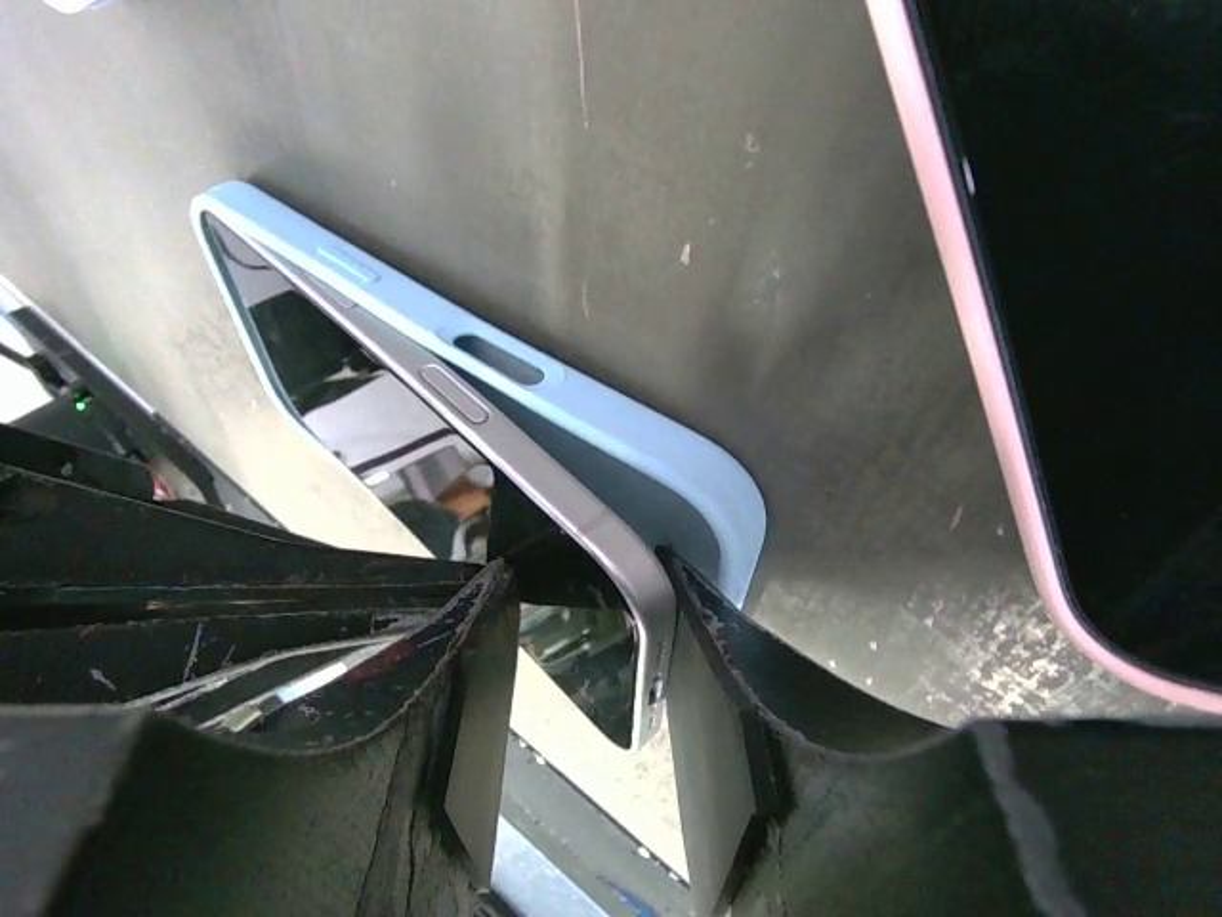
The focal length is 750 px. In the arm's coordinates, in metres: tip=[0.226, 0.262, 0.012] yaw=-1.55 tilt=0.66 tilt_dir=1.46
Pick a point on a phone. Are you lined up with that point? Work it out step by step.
Phone: at (1062, 123)
Where the gripper would land, going straight down: (592, 566)
Error right in the image: about 0.048 m
Error up in the image: about 0.100 m
Image right, in the arm's axes = (cos(yaw), sin(yaw)) = (cos(-1.55), sin(-1.55)) = (0.021, -1.000)
Image up, in the arm's axes = (-sin(yaw), cos(yaw)) = (1.000, 0.021)
Move = error right * image right + error up * image up = 0.048 * (0.021, -1.000) + 0.100 * (1.000, 0.021) = (0.101, -0.046) m
Target = tip + move = (0.226, 0.262) + (0.101, -0.046) = (0.327, 0.216) m
Distance to move = sqrt(0.101^2 + (-0.046)^2) = 0.111 m
Lined up (within 0.02 m)? 0.111 >= 0.02, so no
